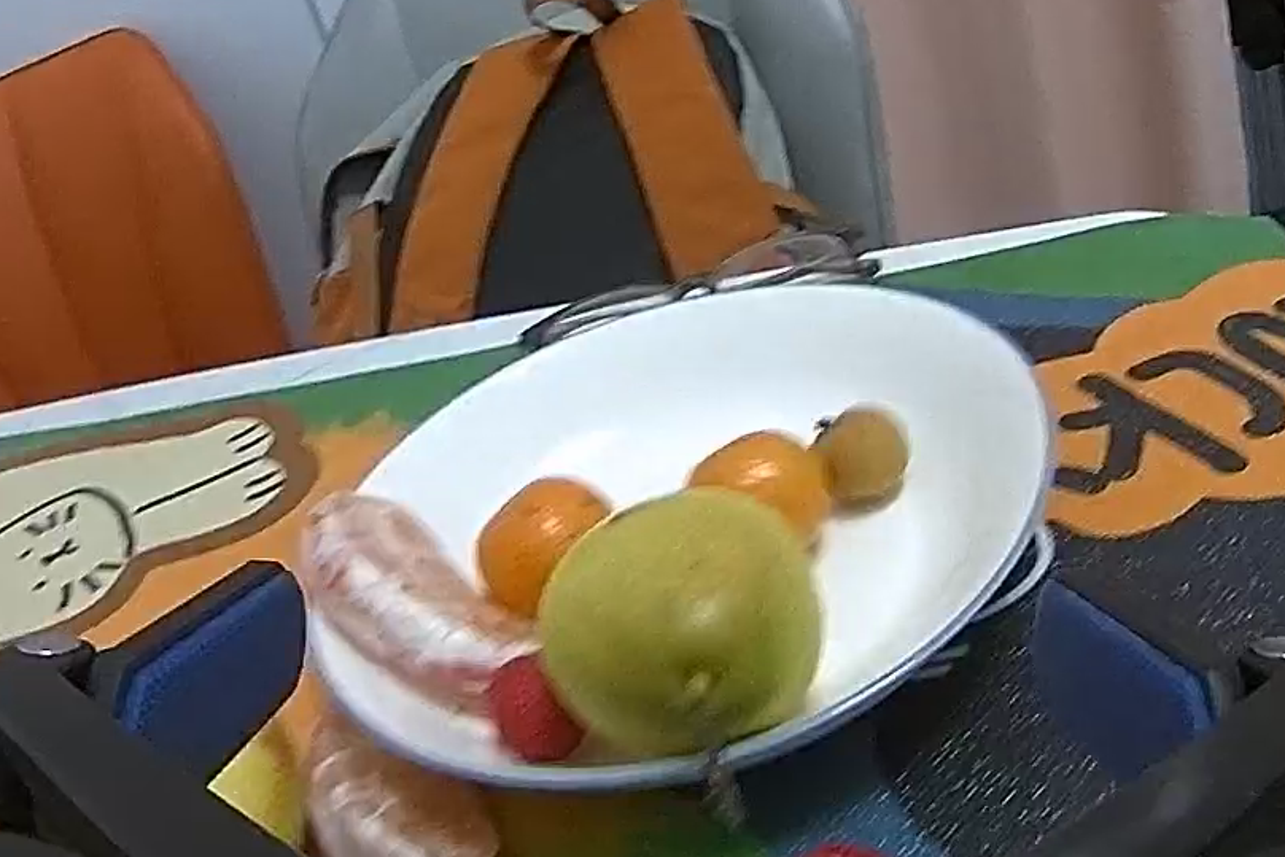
Question: In a horizontally flipped copy of this photo, which side of the peeled pomelo segment would the green-yellow pear be on: left or right?
(1) left
(2) right
Answer: 1

Question: Turn the photo upside down with a half-turn. Is the peeled pomelo segment then to the left or right of the small brown fruit at x=864, y=455?
(1) left
(2) right
Answer: 2

Question: Which of the green-yellow pear or the small brown fruit at x=864, y=455 leaves more empty space between itself and the bottom of the image?
(1) the small brown fruit
(2) the green-yellow pear
Answer: 1

Question: Measuring x from the photo's centre, increasing to the right, is the small brown fruit at x=864, y=455's horizontal error positive or negative?
(1) positive
(2) negative
Answer: 1

Question: After turning the picture upside down, would the small brown fruit at x=864, y=455 end up nearer the top edge than the peeled pomelo segment?
(1) yes
(2) no
Answer: 2

